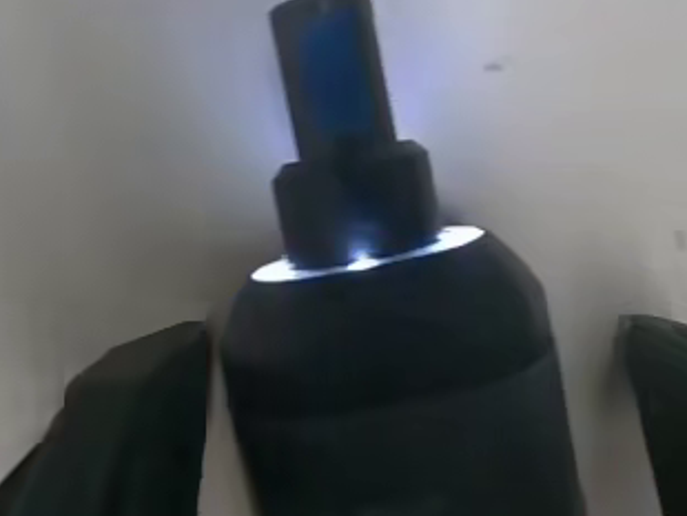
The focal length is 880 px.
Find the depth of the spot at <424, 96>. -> Approximately 10.2 centimetres.
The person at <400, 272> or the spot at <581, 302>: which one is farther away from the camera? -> I'd need a view that shows the person, and this one doesn't.
